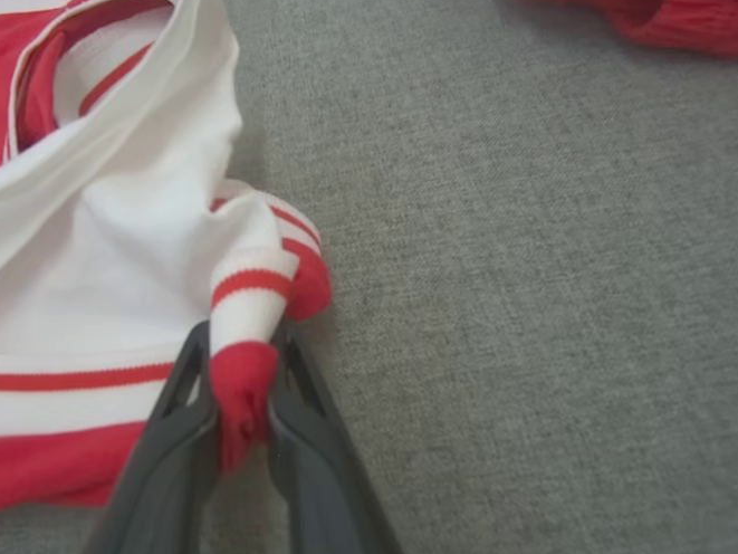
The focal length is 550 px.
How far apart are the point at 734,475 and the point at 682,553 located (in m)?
0.017

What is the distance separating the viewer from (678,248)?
13.1 cm

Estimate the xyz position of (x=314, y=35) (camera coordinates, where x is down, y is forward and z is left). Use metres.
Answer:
(-0.081, 0.184, 0.018)

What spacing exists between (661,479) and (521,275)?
46mm

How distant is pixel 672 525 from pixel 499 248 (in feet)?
0.200

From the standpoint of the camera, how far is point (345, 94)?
164 millimetres

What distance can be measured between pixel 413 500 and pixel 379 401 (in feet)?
0.064

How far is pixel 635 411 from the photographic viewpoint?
0.114 meters

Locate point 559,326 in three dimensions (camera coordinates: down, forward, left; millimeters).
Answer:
(10, 122, -38)

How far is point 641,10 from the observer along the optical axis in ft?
0.525

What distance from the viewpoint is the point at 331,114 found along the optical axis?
159mm

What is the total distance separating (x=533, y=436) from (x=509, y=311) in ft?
0.086

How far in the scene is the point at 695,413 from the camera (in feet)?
0.372

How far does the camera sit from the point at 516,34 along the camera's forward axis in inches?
6.89

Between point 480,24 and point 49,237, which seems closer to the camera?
point 49,237

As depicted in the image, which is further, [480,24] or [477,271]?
[480,24]

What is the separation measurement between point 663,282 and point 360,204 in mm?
67

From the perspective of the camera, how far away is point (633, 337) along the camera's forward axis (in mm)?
121

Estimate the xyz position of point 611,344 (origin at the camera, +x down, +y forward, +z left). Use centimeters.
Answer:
(1.4, 12.0, -4.8)

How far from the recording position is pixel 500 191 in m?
0.140
